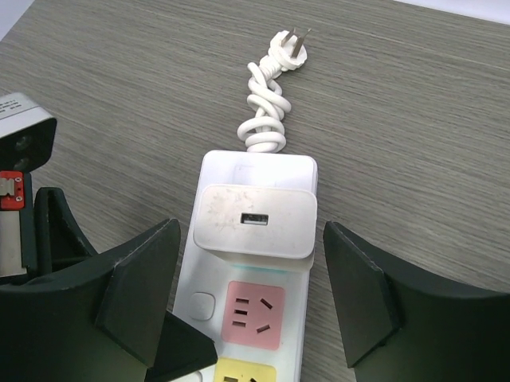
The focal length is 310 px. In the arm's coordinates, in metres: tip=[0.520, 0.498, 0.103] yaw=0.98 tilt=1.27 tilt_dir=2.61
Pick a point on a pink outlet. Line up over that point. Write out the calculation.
Pink outlet: pixel (253, 309)
Where the gripper would land: (250, 228)
Offset right in the image ~ -0.006 m
Offset up in the image ~ -0.036 m
Image right, in the arm's axes = (cos(yaw), sin(yaw)) = (cos(0.98), sin(0.98)) = (0.557, 0.830)
Image up, in the arm's axes = (-sin(yaw), cos(yaw)) = (-0.830, 0.557)
Move = offset right * image right + offset up * image up = -0.006 * (0.557, 0.830) + (-0.036) * (-0.830, 0.557) = (0.027, -0.025) m
Goal = tip + move = (0.520, 0.498) + (0.027, -0.025) = (0.547, 0.473) m
Length of the move = sqrt(0.027**2 + (-0.025)**2) = 0.037 m
Lined up before moving (within 0.02 m)? 0.037 >= 0.02, so no
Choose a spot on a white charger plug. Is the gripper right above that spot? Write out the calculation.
White charger plug: pixel (260, 227)
Where the gripper would land: (250, 228)
Offset right in the image ~ 0.007 m
Offset up in the image ~ -0.004 m
Image right, in the arm's axes = (cos(yaw), sin(yaw)) = (cos(0.98), sin(0.98)) = (0.557, 0.830)
Image up, in the arm's axes = (-sin(yaw), cos(yaw)) = (-0.830, 0.557)
Move = offset right * image right + offset up * image up = 0.007 * (0.557, 0.830) + (-0.004) * (-0.830, 0.557) = (0.007, 0.004) m
Goal = tip + move = (0.520, 0.498) + (0.007, 0.004) = (0.527, 0.502) m
Length of the move = sqrt(0.007**2 + 0.004**2) = 0.008 m
Lined up (within 0.02 m)? 0.008 < 0.02, so yes
